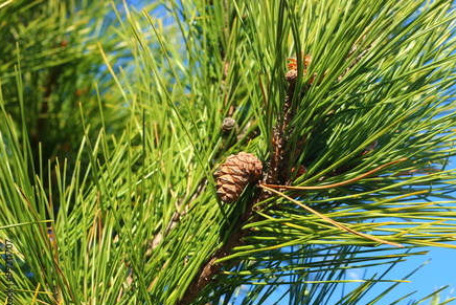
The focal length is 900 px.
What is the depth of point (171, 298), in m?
0.754
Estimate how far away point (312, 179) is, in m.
0.734
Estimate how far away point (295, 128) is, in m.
0.738
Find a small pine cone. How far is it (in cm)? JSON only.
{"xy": [236, 175], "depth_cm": 72.6}
